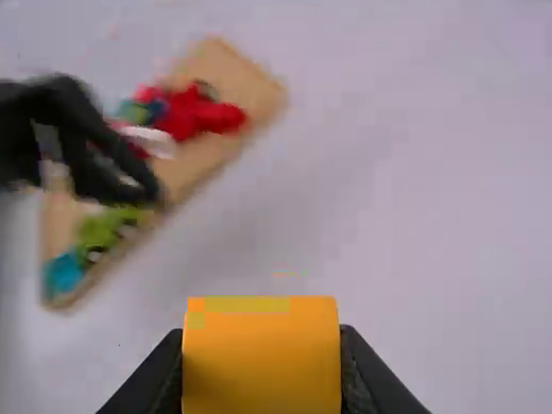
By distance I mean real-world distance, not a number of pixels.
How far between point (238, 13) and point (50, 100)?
49.4cm

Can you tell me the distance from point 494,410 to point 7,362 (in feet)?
1.64

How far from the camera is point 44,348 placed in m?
0.45

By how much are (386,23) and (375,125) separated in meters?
0.14

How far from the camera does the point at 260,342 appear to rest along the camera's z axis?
0.09 metres

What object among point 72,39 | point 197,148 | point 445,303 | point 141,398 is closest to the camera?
point 141,398

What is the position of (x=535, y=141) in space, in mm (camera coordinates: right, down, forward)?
(171, -43, 279)

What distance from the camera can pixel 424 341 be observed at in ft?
0.83

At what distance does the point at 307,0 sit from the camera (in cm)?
53.2

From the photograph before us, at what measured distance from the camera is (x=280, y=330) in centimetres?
8.7

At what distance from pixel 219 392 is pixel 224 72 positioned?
51.8cm

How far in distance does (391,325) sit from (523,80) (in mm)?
203

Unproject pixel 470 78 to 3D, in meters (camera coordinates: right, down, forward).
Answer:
(0.154, -0.102, 0.333)

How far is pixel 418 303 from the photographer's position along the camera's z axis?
0.870ft

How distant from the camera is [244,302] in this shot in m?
0.09

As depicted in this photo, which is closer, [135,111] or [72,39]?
[135,111]

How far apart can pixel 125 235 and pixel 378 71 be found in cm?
31.2

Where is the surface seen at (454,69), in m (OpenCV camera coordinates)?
(0.147, -0.114, 0.346)

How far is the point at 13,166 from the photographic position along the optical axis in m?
0.20

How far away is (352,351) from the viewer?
0.257 ft

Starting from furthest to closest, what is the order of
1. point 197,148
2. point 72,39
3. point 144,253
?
point 72,39 → point 197,148 → point 144,253

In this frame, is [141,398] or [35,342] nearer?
[141,398]

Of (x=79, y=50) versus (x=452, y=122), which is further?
(x=79, y=50)
